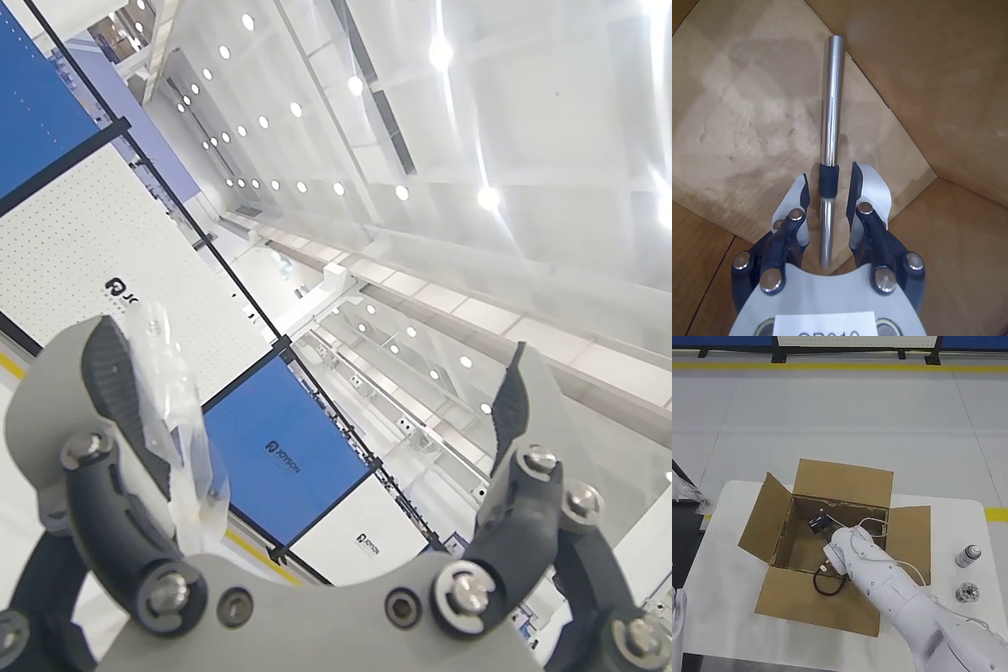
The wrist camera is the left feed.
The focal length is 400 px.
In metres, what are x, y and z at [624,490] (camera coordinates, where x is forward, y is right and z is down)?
(9.268, 6.695, 3.612)

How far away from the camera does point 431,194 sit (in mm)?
10394

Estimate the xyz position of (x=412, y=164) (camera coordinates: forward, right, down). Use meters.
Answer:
(10.267, 1.995, -4.443)

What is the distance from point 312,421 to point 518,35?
24.638 feet

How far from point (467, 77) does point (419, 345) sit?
26.481ft

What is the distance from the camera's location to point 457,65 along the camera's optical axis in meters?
7.67

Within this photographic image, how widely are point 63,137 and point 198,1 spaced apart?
45.639ft

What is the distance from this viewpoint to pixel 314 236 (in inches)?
616.56

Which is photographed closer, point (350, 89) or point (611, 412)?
point (611, 412)

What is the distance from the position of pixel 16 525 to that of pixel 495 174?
31.371ft

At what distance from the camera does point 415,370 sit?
551.52 inches

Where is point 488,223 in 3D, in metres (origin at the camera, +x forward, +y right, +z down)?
(9.535, 3.642, -2.691)

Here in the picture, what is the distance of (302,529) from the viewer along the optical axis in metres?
3.17

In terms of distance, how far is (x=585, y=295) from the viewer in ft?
27.99

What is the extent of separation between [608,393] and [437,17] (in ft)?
26.96

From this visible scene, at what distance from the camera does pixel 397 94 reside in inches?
361.03

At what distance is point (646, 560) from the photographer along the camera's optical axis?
605.9 cm

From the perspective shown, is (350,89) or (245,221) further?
(245,221)

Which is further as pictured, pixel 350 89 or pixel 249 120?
pixel 249 120

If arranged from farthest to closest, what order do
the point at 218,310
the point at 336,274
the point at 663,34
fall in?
the point at 336,274, the point at 663,34, the point at 218,310

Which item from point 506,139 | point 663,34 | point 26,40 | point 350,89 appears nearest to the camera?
point 26,40

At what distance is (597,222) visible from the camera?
7.50 meters

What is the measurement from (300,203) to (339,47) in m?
6.69
